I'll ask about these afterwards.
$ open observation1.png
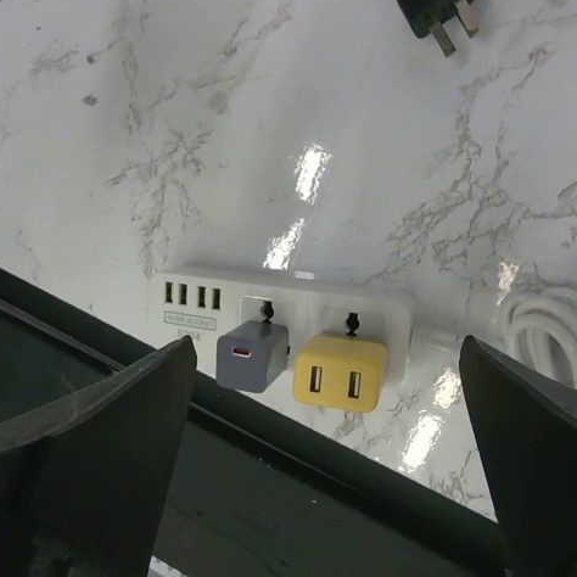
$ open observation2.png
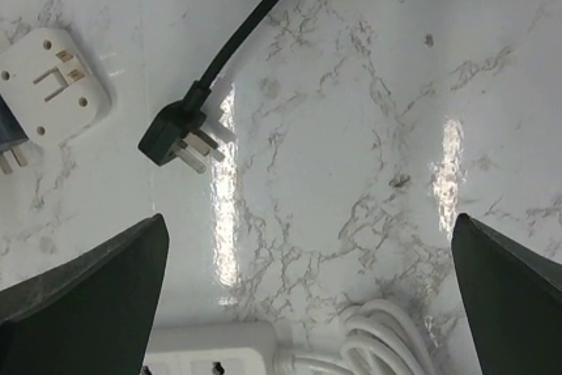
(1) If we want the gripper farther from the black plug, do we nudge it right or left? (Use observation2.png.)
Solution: Right.
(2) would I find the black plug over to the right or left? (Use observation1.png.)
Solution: Right.
